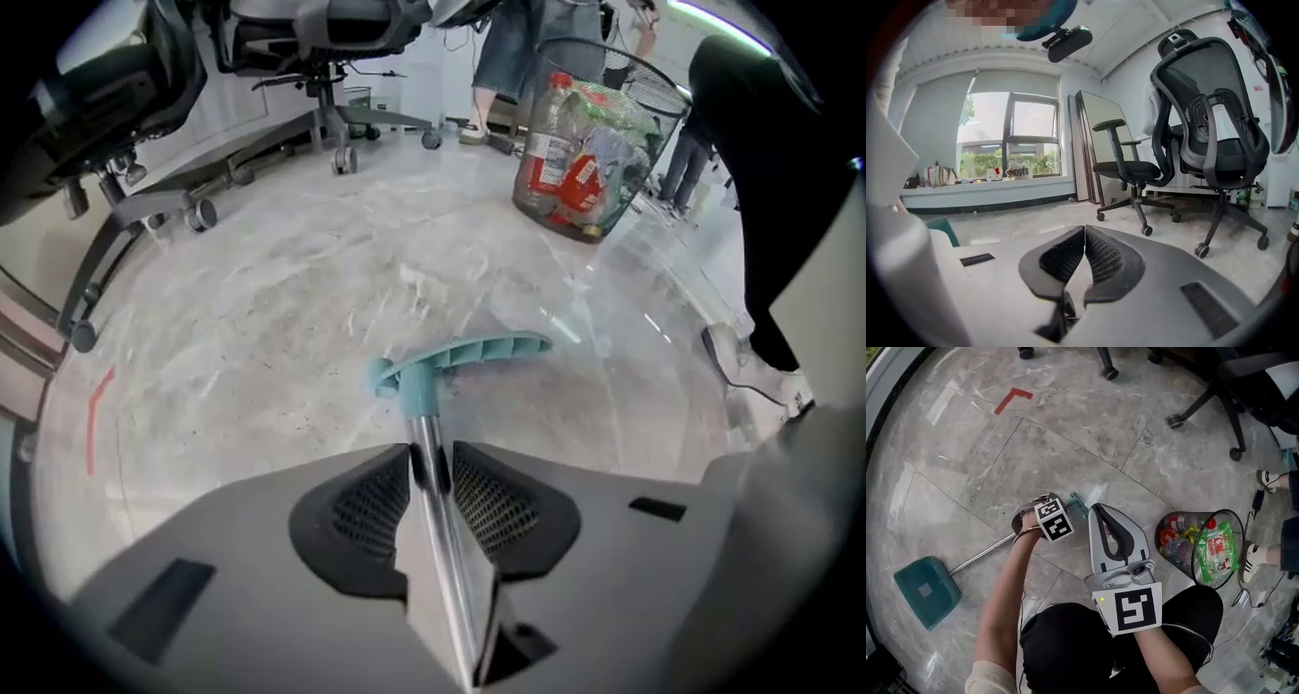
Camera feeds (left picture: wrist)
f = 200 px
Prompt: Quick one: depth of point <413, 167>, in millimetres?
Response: 429 mm

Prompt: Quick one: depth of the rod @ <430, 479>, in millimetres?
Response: 96 mm

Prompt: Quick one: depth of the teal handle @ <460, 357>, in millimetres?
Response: 113 mm

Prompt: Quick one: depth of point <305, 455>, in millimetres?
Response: 112 mm

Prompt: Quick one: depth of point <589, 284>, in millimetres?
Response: 211 mm

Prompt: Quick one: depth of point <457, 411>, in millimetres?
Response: 133 mm

